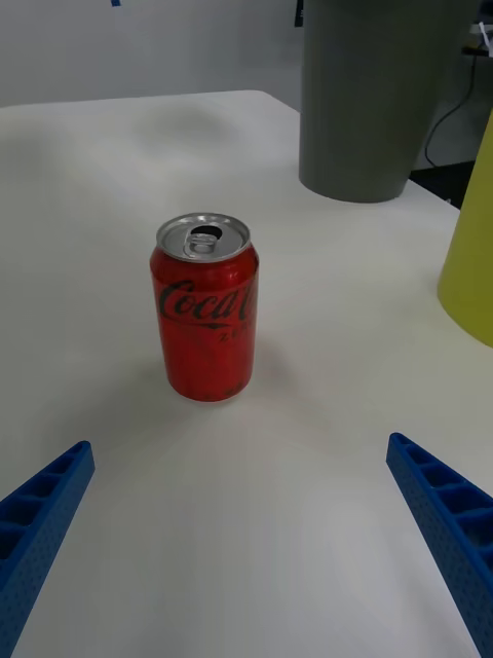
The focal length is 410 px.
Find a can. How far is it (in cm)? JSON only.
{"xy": [205, 309], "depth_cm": 22.9}
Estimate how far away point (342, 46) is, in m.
0.442
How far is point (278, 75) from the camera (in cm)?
177.2
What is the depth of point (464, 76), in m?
2.271
